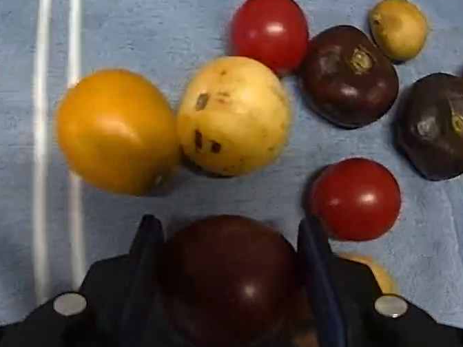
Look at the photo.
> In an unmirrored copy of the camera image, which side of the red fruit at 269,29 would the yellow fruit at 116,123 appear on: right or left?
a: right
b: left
b
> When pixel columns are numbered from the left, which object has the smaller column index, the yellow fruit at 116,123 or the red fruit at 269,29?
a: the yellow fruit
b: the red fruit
a
